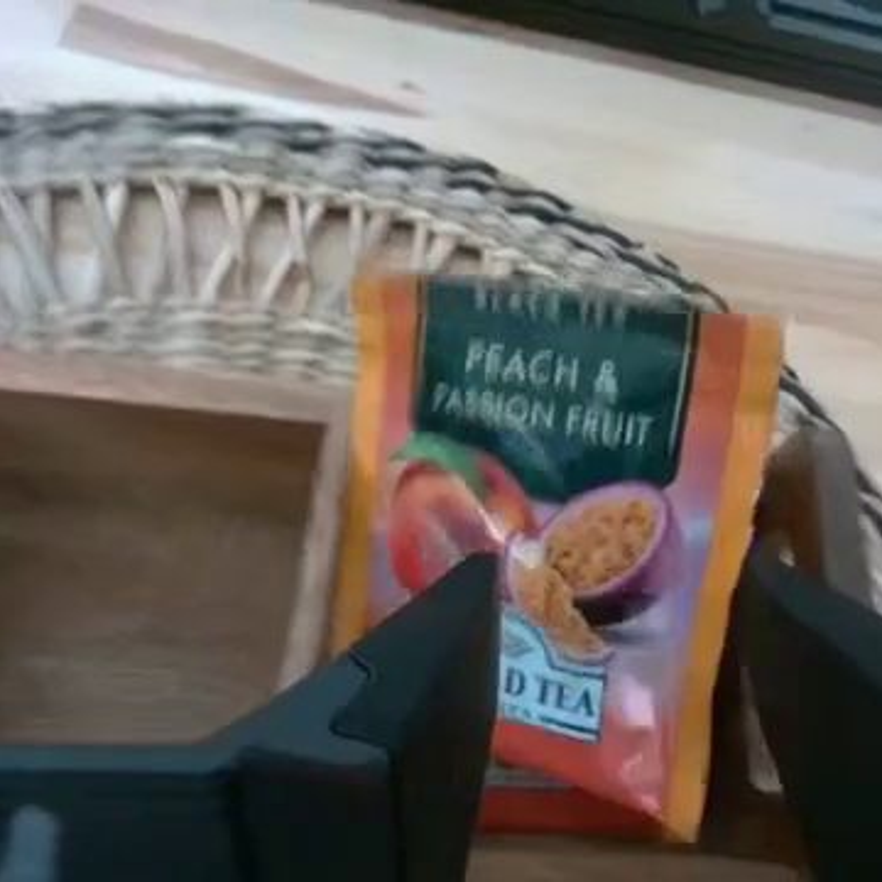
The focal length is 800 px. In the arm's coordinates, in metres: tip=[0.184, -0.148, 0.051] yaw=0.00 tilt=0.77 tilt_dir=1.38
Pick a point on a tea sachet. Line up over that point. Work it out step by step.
Tea sachet: at (557, 552)
Spot straight below the gripper: (602, 598)
Offset right in the picture ~ -0.007 m
Offset up in the picture ~ 0.007 m
Picture right, in the arm's axes = (cos(yaw), sin(yaw)) = (cos(0.00), sin(0.00)) = (1.000, 0.000)
Picture up, in the arm's axes = (-sin(yaw), cos(yaw)) = (0.000, 1.000)
Move = offset right * picture right + offset up * picture up = -0.007 * (1.000, 0.000) + 0.007 * (0.000, 1.000) = (-0.007, 0.007) m
New position = tip + move = (0.184, -0.148) + (-0.007, 0.007) = (0.177, -0.141) m
Distance to move = sqrt((-0.007)**2 + 0.007**2) = 0.010 m
Lined up already (within 0.02 m)? 0.010 < 0.02, so yes
